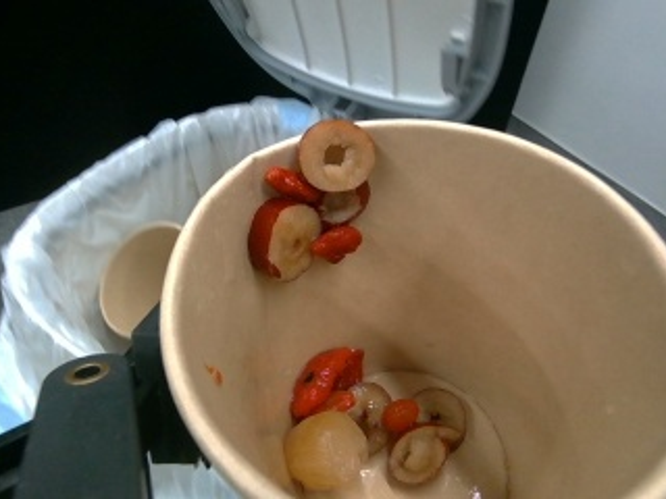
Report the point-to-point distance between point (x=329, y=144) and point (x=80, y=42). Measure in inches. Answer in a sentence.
They're about 48.1 inches apart.
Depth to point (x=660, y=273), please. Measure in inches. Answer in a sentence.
Its depth is about 2.8 inches.
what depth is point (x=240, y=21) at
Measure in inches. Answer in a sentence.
That's 11.5 inches.
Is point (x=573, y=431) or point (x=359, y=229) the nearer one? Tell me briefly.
Going with point (x=573, y=431).
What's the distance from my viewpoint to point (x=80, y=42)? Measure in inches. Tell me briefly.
41.9 inches.
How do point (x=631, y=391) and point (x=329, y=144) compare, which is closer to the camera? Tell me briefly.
Should be point (x=631, y=391).
